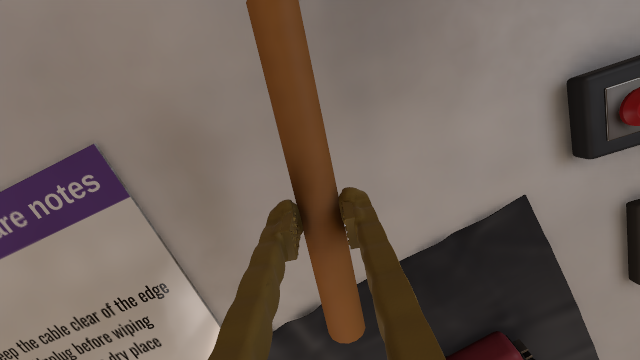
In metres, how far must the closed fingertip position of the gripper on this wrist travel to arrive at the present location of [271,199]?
0.160

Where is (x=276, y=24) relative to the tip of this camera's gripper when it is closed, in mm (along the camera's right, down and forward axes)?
(-22, -100, -40)

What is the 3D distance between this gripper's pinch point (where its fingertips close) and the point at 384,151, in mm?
162

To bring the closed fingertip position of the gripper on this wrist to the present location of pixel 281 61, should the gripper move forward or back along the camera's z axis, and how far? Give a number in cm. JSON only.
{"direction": "back", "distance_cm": 3.5}

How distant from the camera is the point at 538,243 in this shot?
33.4 centimetres

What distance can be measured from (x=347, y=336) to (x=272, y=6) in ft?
0.675

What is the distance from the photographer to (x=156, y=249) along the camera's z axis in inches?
13.18

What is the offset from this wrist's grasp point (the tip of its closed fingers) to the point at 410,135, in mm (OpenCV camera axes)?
(102, -72, 129)

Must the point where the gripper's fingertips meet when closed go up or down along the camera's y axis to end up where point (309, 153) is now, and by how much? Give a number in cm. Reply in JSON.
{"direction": "up", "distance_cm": 3.7}

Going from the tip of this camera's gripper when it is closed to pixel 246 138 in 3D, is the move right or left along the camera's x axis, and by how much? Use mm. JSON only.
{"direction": "left", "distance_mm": 84}

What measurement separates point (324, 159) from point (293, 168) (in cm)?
1.9

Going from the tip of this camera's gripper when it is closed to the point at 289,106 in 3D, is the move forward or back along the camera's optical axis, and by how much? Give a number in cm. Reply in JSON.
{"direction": "back", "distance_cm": 2.9}

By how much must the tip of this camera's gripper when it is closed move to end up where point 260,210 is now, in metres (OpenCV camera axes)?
(-0.073, 0.016, 0.153)

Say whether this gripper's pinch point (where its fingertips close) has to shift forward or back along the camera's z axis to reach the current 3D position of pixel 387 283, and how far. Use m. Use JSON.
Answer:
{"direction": "back", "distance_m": 0.088}

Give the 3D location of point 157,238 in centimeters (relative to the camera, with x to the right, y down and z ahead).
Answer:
(-20.3, 7.3, 33.1)

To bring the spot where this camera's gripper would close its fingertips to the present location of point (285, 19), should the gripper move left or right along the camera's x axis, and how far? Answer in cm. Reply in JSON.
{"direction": "left", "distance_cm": 1.8}

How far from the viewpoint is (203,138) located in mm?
302

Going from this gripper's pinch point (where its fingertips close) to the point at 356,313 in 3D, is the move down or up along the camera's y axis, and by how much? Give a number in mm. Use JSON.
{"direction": "down", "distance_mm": 71}

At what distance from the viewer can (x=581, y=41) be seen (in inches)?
10.83
